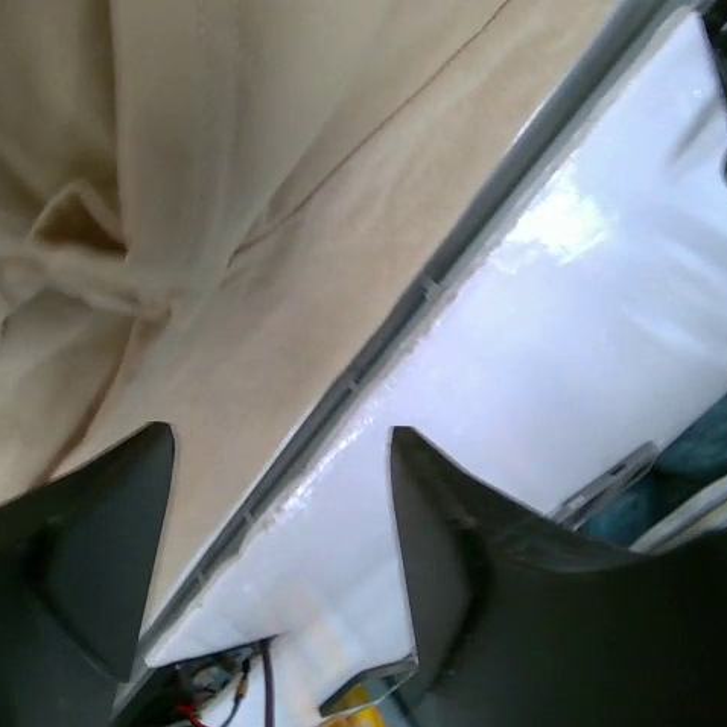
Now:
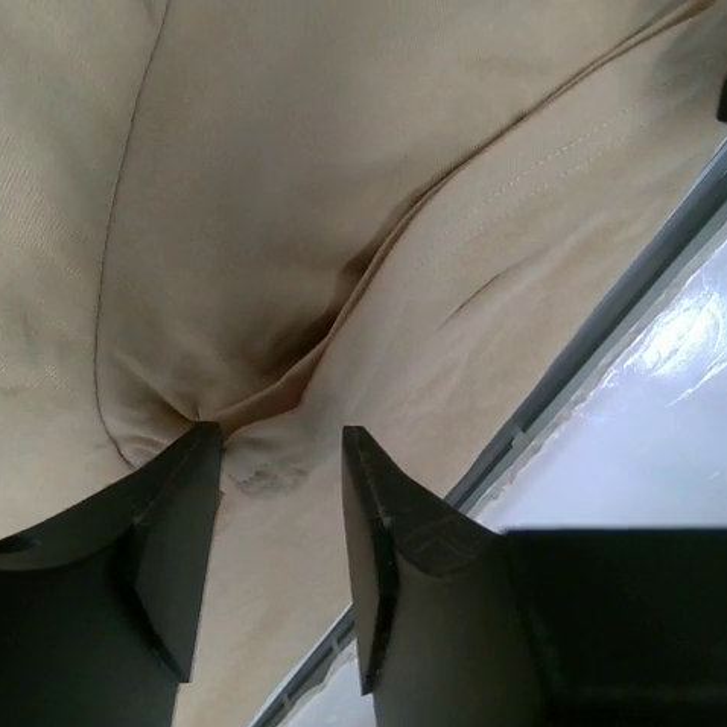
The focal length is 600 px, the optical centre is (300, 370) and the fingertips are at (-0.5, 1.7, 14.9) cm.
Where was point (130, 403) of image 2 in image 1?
[5, 203]
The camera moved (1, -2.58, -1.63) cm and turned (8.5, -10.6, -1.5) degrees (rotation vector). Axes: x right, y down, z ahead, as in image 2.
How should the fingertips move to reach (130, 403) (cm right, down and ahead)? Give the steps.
Match in image 1: (5, 203)
Lens distortion: small
With the camera's turn undone = (5, 203) rotated by (-8.5, 10.6, 1.5) degrees = (142, 298)
Disparity in y = 298 - 403 = -105 px
Pixels from centre = 298 - 370 = -72 px
Depth = (focal length * move down - pixels from centre * move ahead) / disparity = (600 * (-2.58) - (-72) * (-1.63)) / (-105) = (-1548 - 117.36) / (-105) = -1665.36 / (-105) = 15.9 cm
Right of the camera = (x - centre x) * depth / focal length = (130 - 300) * 15.9 / 600 = -4.5 cm
Down from the camera = (y - centre y) * depth / focal length = (403 - 370) * 15.9 / 600 = 0.9 cm
From the fingertips = (right, down, depth) - fingertips = (-4.5, 0.9, 15.9) - (-0.5, 1.7, 14.9) = (-4.0, -0.8, 1.0) cm
Between the fingers? maybe
